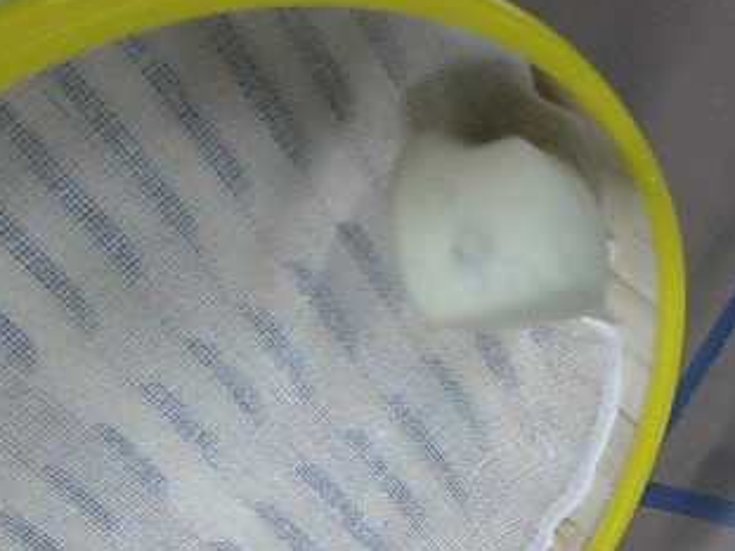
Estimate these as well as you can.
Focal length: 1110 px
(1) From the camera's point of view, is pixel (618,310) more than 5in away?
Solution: Yes
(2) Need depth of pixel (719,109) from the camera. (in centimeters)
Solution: Roughly 32.6cm
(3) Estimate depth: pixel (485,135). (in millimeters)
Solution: Roughly 247mm
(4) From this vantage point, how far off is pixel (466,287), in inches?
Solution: Roughly 8.8in
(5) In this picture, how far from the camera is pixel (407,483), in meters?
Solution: Roughly 0.288m
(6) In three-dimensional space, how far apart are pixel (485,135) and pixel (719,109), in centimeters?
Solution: Roughly 11.2cm
